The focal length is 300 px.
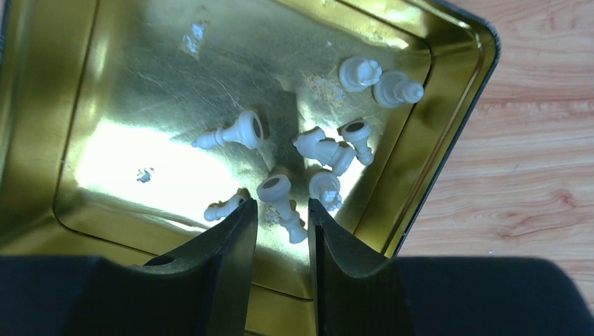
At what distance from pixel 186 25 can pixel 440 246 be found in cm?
19.9

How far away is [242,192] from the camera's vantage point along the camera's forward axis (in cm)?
17.4

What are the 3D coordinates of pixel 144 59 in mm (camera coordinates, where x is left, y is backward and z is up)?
(76, -153, 55)

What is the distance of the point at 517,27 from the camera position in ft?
0.538

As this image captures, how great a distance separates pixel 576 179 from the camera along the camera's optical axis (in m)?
0.189

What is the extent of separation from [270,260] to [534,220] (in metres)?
0.173

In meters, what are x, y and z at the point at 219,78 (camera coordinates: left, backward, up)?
(0.039, -0.157, 0.046)

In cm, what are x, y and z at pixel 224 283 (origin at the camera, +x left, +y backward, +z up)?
(1.8, -7.8, -3.0)

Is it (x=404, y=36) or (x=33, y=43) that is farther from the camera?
(x=404, y=36)

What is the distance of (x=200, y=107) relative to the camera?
16.1 cm

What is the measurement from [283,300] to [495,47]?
0.548ft

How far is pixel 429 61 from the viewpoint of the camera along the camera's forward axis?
161mm

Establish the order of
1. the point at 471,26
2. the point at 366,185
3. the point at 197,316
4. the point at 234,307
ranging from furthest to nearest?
the point at 366,185
the point at 471,26
the point at 234,307
the point at 197,316

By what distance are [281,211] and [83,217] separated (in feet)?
0.376

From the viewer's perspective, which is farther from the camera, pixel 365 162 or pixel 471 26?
pixel 365 162

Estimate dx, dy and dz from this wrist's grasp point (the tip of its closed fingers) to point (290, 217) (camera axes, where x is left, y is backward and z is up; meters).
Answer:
(-0.004, -0.019, -0.009)

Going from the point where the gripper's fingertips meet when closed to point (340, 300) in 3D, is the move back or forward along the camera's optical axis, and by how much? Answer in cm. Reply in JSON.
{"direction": "back", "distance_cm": 10.0}

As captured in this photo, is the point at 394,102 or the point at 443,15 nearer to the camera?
the point at 443,15

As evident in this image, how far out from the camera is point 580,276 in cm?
20.8

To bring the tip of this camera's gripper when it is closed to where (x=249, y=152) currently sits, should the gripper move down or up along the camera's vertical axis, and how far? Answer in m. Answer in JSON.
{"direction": "up", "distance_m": 0.027}

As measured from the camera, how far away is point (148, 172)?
0.168 meters

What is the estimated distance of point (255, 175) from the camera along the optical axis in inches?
6.76

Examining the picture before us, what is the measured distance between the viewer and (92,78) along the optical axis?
153mm

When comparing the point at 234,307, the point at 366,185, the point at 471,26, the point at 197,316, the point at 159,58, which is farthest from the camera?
the point at 366,185

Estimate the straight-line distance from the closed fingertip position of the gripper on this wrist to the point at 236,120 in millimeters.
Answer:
49

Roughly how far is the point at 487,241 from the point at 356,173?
10.4 cm

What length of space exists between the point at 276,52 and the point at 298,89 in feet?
0.073
